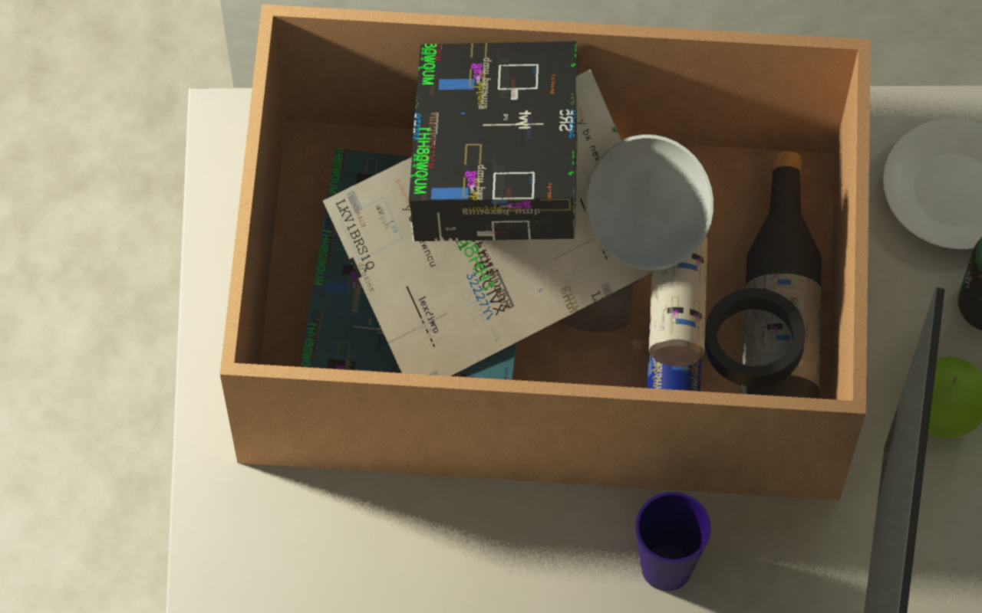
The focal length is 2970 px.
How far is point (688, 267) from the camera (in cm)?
288.5
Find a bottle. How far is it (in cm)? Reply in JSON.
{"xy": [789, 275], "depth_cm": 296.5}
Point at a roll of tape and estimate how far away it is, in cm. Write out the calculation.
Position in the image: (755, 303)
Opposite edges: (705, 337), (804, 337)
Size in the image = 804 - 705 = 99 px
Physical size ≈ 9.7 cm
Distance = focal length × physical size / size in the image = 2970 × 9.7 / 99 = 291.0 cm
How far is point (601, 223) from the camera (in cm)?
290.6
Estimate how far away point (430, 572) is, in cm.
291.4
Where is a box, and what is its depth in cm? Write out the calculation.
Position in the image: (495, 142)
Opposite edges: (413, 141), (577, 141)
Size in the image = 577 - 413 = 164 px
Physical size ≈ 15.7 cm
Distance = focal length × physical size / size in the image = 2970 × 15.7 / 164 = 284.3 cm
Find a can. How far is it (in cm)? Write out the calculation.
Position in the image: (679, 311)
Opposite edges: (651, 299), (705, 301)
Size in the image = √((705 - 651)² + (301 - 299)²) = 54 px
Physical size ≈ 5.2 cm
Distance = focal length × physical size / size in the image = 2970 × 5.2 / 54 = 286.0 cm
